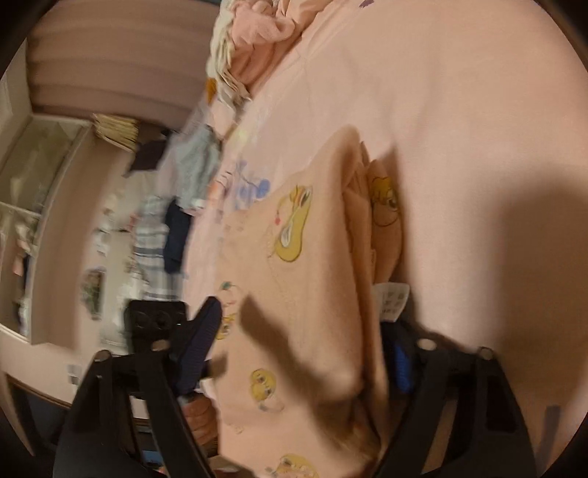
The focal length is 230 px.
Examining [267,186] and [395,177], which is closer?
[395,177]

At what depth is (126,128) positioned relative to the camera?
117.4 centimetres

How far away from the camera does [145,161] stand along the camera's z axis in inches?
49.83

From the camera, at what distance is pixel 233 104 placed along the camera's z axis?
0.446 metres

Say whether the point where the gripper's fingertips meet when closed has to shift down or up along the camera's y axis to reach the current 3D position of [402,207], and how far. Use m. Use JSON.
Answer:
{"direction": "up", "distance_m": 0.053}

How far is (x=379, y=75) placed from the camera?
125 mm

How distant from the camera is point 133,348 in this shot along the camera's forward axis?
166 mm

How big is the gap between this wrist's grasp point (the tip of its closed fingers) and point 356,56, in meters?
0.215

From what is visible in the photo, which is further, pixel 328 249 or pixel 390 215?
pixel 390 215

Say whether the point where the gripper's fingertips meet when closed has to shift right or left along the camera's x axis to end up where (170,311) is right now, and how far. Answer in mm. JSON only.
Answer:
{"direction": "left", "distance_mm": 146}

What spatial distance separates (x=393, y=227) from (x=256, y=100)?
43.4 centimetres

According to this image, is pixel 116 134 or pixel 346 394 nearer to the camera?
pixel 346 394

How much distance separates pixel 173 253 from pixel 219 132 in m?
0.493

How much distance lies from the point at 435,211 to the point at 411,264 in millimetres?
27

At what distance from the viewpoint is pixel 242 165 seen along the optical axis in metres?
0.375

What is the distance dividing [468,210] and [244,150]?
1.252 ft

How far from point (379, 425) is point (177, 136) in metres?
1.648

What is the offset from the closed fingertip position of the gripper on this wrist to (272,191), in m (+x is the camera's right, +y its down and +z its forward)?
(-0.024, -0.090, 0.112)

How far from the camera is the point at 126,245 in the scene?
1093 millimetres

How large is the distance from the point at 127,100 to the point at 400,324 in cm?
195.3

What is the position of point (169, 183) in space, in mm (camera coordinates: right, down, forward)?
(-585, -268, 928)

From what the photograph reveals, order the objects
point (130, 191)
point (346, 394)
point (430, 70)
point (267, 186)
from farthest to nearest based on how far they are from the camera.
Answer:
point (130, 191) > point (267, 186) > point (430, 70) > point (346, 394)

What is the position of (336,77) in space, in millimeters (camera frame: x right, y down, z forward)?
(41, -156, 172)

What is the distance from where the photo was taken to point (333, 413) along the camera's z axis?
0.218 feet

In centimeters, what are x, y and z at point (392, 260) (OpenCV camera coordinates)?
(4.6, 0.9, 9.8)

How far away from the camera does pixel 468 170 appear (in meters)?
0.073

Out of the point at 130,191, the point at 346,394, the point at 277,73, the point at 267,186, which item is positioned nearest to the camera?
the point at 346,394
